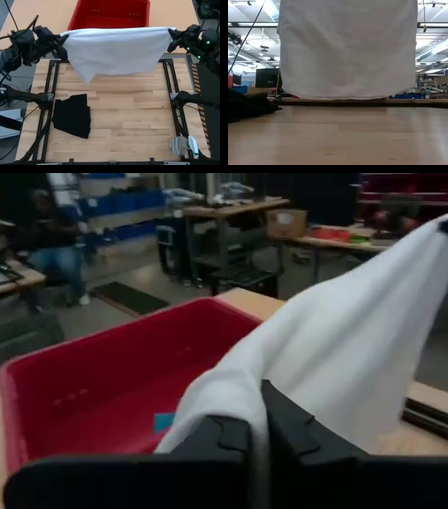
what depth is the spot at (280, 417) at
Use cm. Tell me briefly. About 7.6 centimetres.
Could you check if the spot at (264, 417) is closer to the camera than 20 centimetres? yes
i need the depth for the spot at (44, 467)
Use cm. Tell me briefly. Looks like 3.5 centimetres.
What's the distance to the spot at (370, 243) from the camera position, in cm? Tell me briefly. 298.9 centimetres from the camera.
Compare the spot at (180, 370) with the spot at (442, 374): which one is closer to the camera? Answer in a sentence. The spot at (180, 370) is nearer the lens.
Estimate depth: the spot at (287, 421). Use cm. Tell me briefly. Somewhere near 7.3 centimetres.
